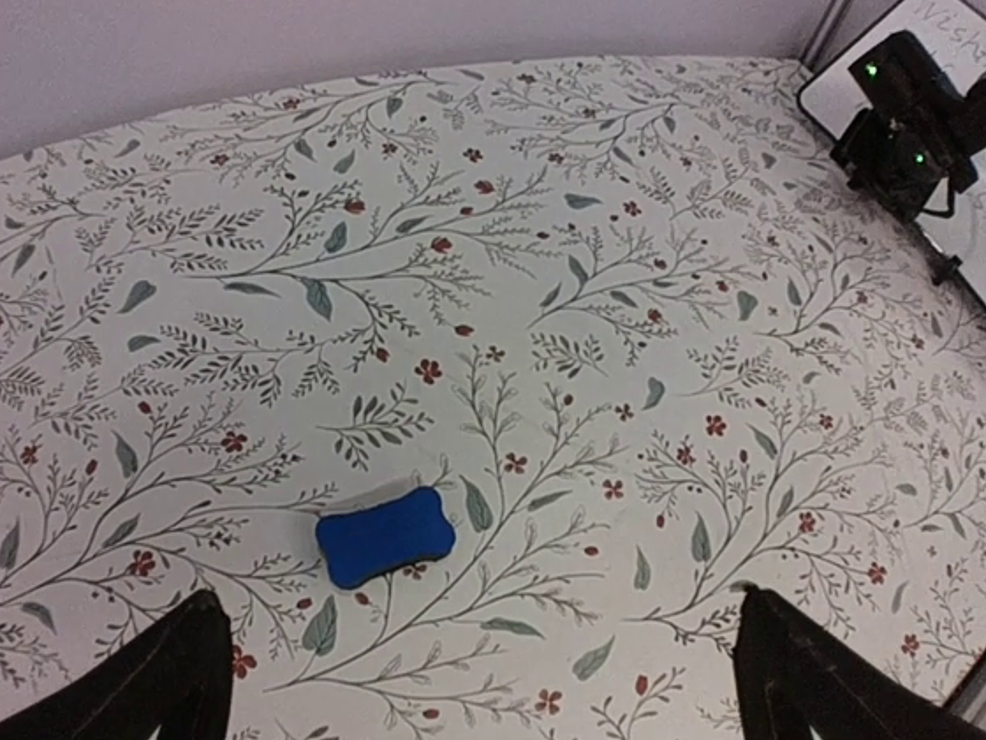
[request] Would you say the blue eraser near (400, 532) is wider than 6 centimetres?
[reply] nope
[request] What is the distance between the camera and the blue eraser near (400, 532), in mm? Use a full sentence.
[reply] From where the picture was taken, the blue eraser near (400, 532) is about 297 millimetres away.
